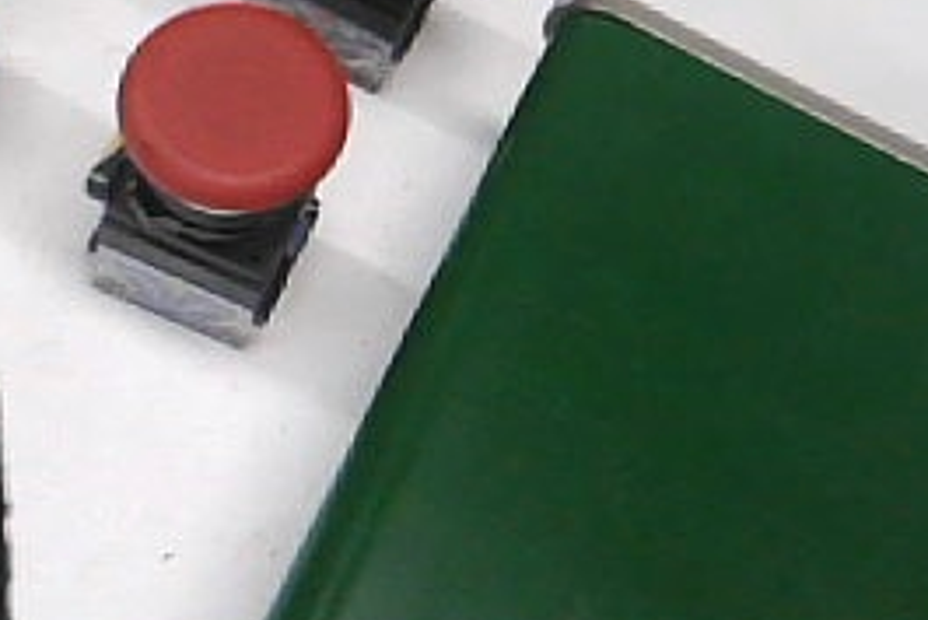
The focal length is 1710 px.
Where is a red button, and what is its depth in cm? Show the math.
Pixel: (236, 96)
Opposite edges: (120, 108), (348, 108)
Size in the image = 348 - 120 = 228 px
True size ~ 3.6 cm
Depth = focal length * true size / size in the image = 1710 * 3.6 / 228 = 27.0 cm
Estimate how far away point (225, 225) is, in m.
0.296
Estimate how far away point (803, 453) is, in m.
0.289
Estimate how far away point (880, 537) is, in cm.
28.6
